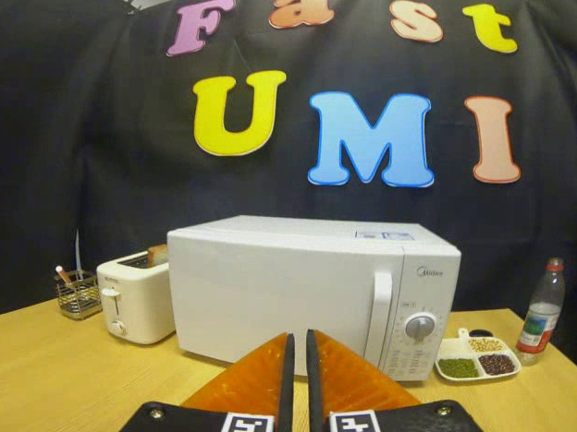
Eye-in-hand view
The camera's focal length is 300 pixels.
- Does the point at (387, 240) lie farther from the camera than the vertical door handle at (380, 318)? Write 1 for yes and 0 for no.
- 1
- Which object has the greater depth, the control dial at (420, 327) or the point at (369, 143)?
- The point at (369, 143).
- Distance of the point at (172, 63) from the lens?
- About 92.8 cm.
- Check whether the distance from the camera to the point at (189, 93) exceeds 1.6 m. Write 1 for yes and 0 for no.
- 0
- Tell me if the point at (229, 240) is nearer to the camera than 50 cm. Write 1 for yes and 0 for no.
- 1
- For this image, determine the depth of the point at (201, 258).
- About 39.2 cm.
